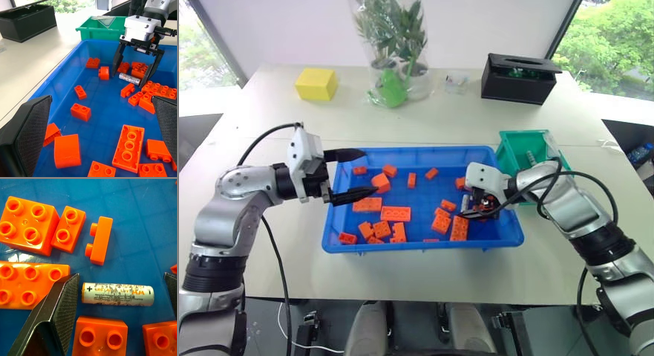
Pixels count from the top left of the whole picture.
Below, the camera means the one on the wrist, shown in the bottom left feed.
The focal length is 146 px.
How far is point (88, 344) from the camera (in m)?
0.09
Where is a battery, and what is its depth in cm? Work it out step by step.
Location: (117, 294)
Edge pixels: (81, 292), (154, 296)
Apparent size = √((154 − 81)² + (296 − 292)²) = 73 px
Real size ≈ 4.9 cm
Depth = focal length × real size / apparent size = 146 × 4.9 / 73 = 9.8 cm
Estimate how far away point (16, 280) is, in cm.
9.1
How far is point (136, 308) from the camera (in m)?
0.11
